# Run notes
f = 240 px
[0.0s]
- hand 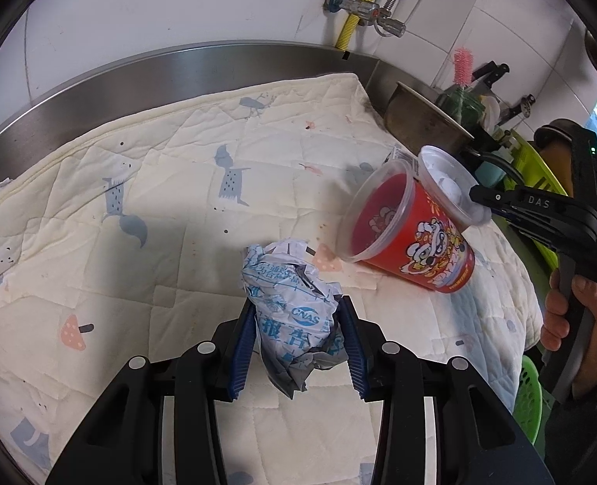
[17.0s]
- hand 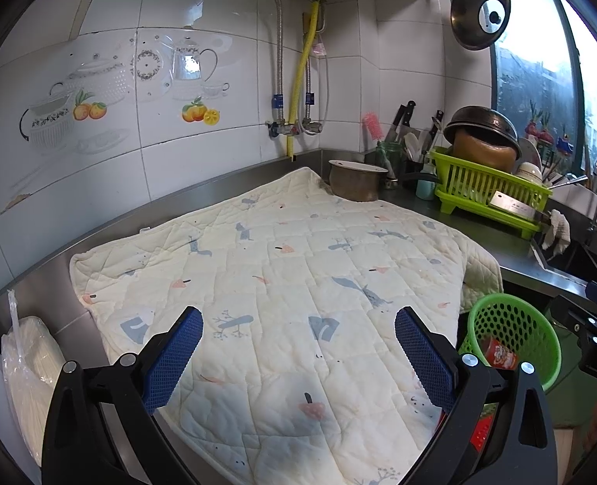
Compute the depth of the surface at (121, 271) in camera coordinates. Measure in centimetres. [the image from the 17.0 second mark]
33.0 centimetres
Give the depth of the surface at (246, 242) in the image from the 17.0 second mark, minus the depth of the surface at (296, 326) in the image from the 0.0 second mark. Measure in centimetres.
38.4 centimetres
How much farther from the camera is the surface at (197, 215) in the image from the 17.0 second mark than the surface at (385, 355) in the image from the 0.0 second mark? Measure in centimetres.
39.8 centimetres
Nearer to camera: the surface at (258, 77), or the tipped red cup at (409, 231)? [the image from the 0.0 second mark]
the tipped red cup at (409, 231)
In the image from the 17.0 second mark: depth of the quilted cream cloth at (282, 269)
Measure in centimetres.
40.3 centimetres
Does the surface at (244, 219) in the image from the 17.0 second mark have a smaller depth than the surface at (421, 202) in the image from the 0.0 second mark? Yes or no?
no
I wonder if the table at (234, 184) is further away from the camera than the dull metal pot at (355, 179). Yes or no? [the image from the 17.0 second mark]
no
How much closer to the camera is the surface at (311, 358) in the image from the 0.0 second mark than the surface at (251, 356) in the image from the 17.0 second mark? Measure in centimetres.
15.7 centimetres
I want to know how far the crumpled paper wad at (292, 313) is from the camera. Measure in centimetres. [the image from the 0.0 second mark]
9.7 centimetres
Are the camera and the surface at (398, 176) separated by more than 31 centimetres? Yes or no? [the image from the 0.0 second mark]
no
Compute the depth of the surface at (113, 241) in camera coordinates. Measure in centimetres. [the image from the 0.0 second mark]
14.7 centimetres
